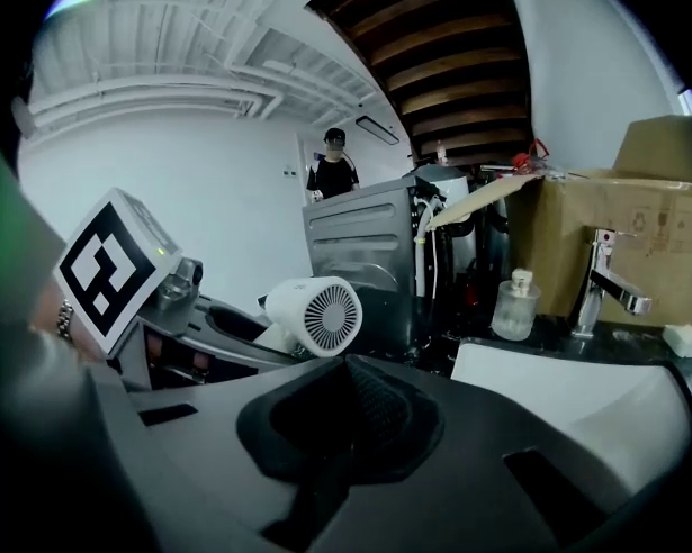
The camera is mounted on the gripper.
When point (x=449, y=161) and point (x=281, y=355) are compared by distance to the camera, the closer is point (x=281, y=355).
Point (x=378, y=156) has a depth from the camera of one hundred twenty-five inches.
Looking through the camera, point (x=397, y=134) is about one hundred seven inches away.
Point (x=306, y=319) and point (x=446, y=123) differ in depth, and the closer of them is point (x=306, y=319).
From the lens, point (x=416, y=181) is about sixteen inches away.
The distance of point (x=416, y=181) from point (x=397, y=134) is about one hundred forty-two inches.
